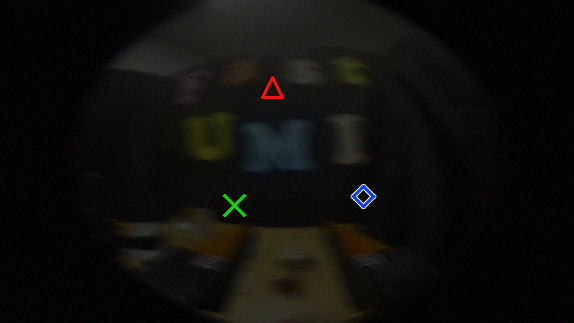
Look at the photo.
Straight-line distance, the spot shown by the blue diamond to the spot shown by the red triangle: 93.3 cm.
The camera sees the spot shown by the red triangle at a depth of 76.9 cm.
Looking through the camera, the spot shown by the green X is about 82.3 cm away.
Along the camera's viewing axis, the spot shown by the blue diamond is 76.9 cm out.
